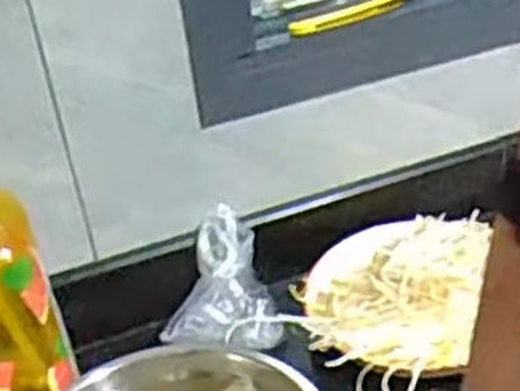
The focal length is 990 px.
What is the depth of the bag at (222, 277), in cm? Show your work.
Endpoints: (222, 204), (222, 344)
True size ≈ 12.4 cm
Size in the image = 344 − 204 = 140 px
Distance from the camera = focal length × true size / size in the image = 990 × 12.4 / 140 = 87.7 cm
